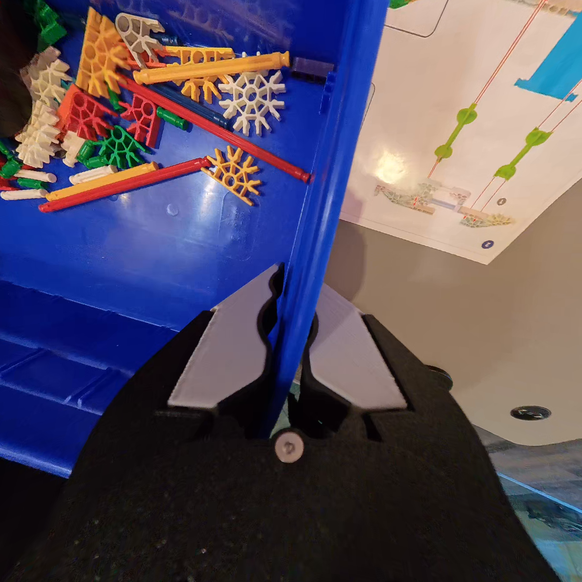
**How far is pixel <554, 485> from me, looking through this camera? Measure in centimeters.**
212.0

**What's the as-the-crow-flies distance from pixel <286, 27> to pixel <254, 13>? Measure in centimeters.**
1.5

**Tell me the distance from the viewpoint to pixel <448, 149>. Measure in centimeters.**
13.9

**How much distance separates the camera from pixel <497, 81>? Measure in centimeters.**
11.6

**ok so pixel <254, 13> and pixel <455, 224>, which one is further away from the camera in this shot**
pixel <455, 224>

